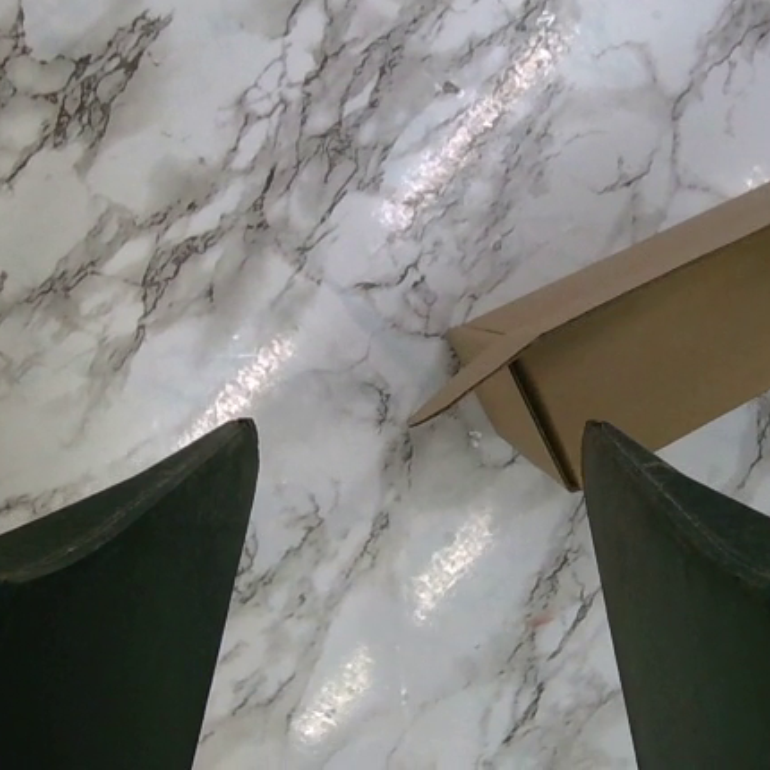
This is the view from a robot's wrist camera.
(1) Please estimate the fingertips' distance from the paper box at (765, 296). Report lengths in cm. No need to be exact.
Solution: Roughly 13 cm.
